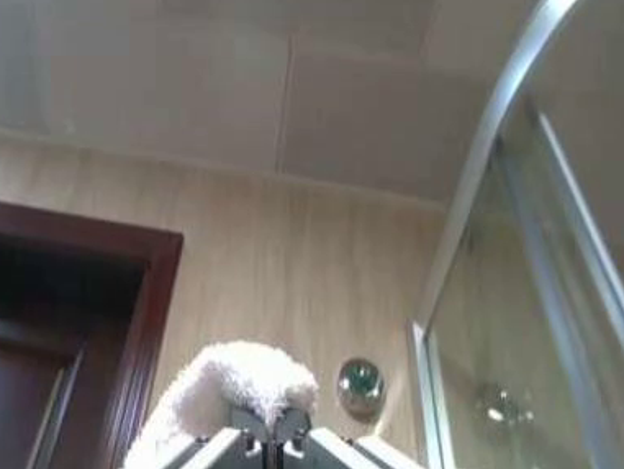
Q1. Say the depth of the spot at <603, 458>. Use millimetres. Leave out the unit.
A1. 578

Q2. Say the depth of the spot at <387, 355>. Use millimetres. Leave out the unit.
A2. 1145

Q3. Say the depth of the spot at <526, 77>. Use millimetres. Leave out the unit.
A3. 876

